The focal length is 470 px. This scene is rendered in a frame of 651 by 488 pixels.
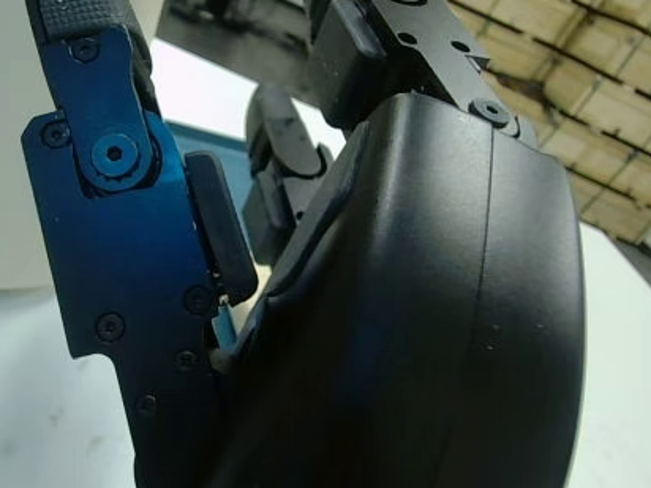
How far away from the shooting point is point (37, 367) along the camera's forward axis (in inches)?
7.27

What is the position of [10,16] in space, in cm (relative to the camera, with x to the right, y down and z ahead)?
(-9.6, -7.0, 12.7)

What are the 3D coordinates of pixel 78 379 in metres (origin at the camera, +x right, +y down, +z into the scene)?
(-0.103, 0.058, 0.191)

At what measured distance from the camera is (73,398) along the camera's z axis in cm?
18.5

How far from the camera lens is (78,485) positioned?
166 millimetres

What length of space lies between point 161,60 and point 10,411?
43.2 cm

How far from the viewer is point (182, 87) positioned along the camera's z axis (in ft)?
1.554

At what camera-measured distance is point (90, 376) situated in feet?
0.638

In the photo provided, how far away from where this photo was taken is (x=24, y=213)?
0.174m

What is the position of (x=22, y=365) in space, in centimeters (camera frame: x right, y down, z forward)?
(-12.2, 5.0, 18.0)

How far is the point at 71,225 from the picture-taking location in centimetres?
6.5

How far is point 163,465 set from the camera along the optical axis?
67mm

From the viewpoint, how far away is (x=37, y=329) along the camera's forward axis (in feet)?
0.640

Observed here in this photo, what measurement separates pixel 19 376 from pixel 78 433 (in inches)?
1.30
